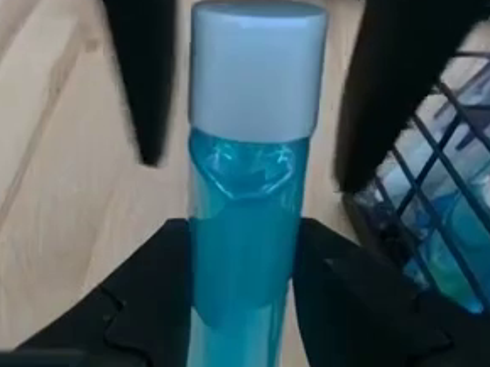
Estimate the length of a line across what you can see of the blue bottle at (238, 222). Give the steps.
Actual size ≈ 1.8 cm
Edge pixels: (189, 220), (297, 225)
Size in pixels = √((297 - 189)² + (225 - 220)²) = 108 px
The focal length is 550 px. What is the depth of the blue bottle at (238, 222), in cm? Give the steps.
Depth = focal length · actual size / size in pixels = 550 · 1.8 / 108 = 9.2 cm
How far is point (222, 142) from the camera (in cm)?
8.5
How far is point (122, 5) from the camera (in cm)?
8.1
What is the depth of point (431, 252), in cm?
23.7
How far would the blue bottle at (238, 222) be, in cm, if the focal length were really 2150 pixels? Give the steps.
Depth = focal length · actual size / size in pixels = 2150 · 1.8 / 108 = 35.8 cm
